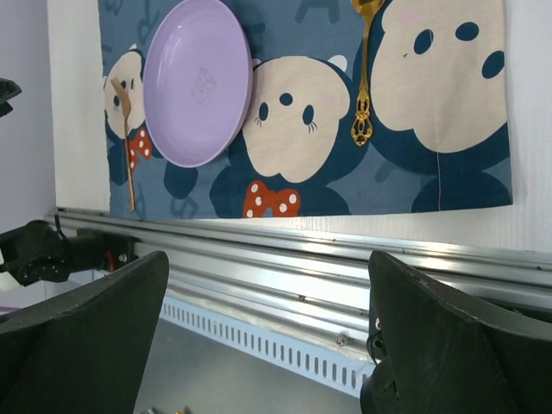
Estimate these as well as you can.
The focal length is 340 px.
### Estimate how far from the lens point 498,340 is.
65 mm

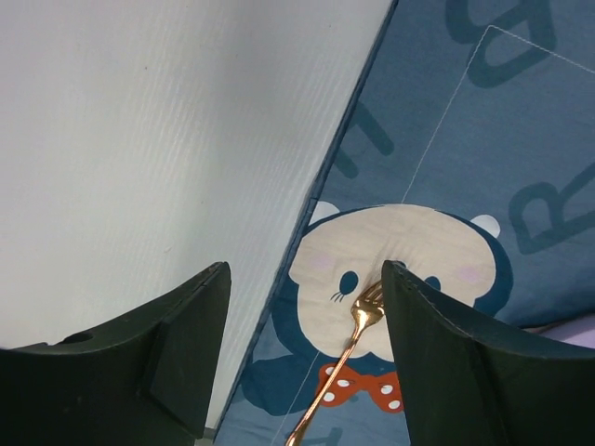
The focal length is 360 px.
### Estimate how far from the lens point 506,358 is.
57 mm

